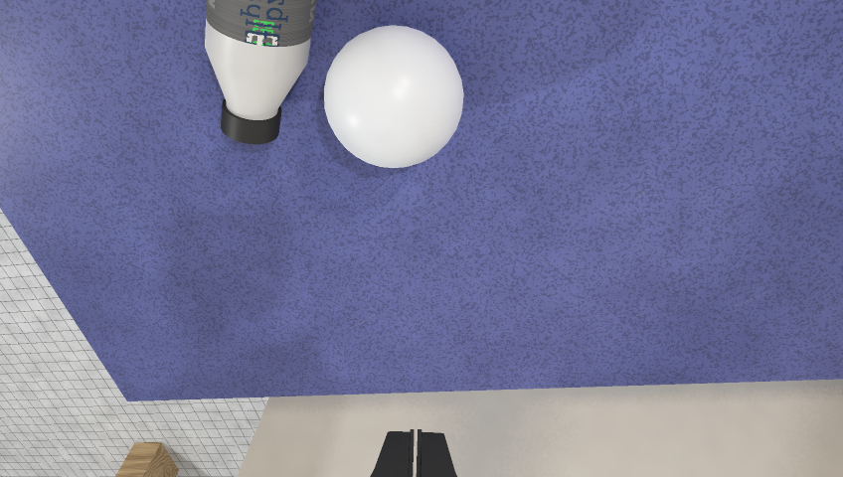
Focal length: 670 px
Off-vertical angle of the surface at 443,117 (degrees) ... 38°
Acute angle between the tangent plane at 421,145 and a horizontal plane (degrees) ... 37°
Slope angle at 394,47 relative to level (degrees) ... 65°
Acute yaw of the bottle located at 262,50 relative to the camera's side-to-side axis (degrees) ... 76°
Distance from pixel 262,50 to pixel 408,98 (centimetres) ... 7 centimetres
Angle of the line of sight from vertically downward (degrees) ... 37°
